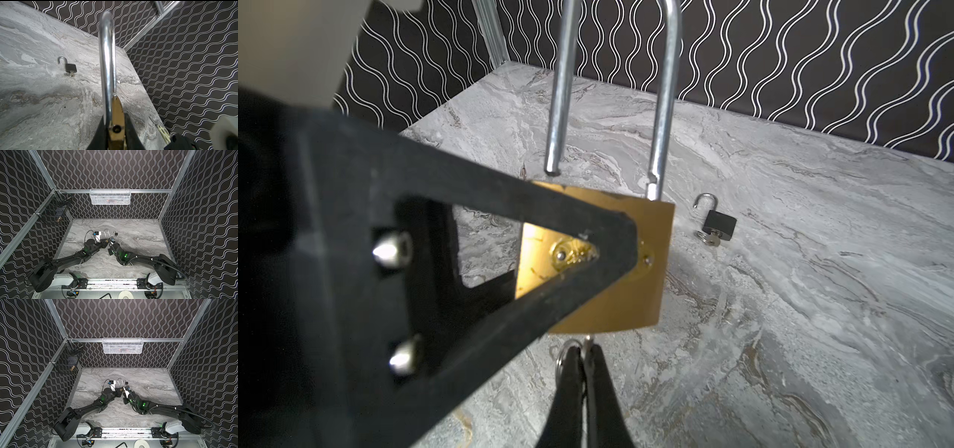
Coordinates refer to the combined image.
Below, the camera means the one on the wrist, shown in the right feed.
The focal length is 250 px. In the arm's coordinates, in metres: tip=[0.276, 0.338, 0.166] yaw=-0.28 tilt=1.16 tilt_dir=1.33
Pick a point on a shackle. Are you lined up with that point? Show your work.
Shackle: pixel (664, 97)
Going straight down, the gripper lands at: (580, 360)
Error right in the picture ~ 0.034 m
Error up in the picture ~ 0.063 m
Picture right, in the arm's axes = (cos(yaw), sin(yaw)) = (cos(-0.28), sin(-0.28)) = (0.961, -0.276)
Picture up, in the arm's axes = (-sin(yaw), cos(yaw)) = (0.276, 0.961)
Move = error right * picture right + error up * picture up = 0.034 * (0.961, -0.276) + 0.063 * (0.276, 0.961) = (0.050, 0.051) m
Target = tip + move = (0.276, 0.338) + (0.050, 0.051) = (0.326, 0.389) m
Length of the move = sqrt(0.050**2 + 0.051**2) = 0.071 m
Lined up (within 0.02 m)? 0.071 >= 0.02, so no
